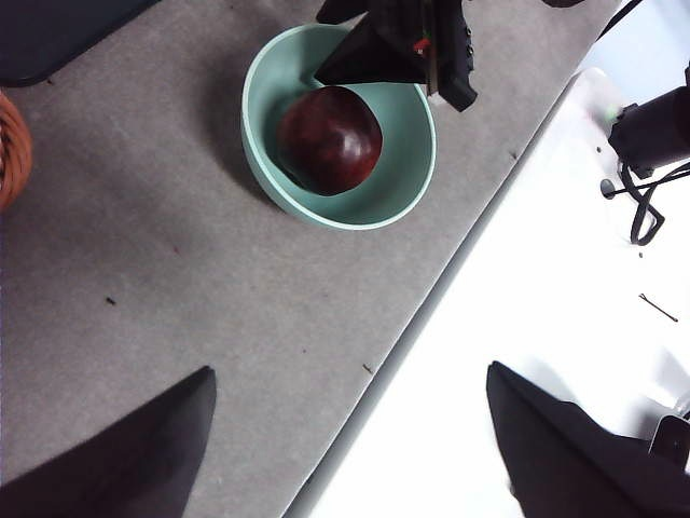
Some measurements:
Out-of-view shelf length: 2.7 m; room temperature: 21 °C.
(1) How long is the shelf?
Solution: The shelf is 2.7 m long.
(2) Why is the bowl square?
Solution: The bowl isn't square; it's round.
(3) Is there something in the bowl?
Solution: Yes, there is.
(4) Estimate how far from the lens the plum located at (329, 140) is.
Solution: about 10.7 inches
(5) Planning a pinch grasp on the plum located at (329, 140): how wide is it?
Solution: about 2.4 inches
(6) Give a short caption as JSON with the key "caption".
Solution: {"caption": "A robot gripper above a bowl on a grey surface"}
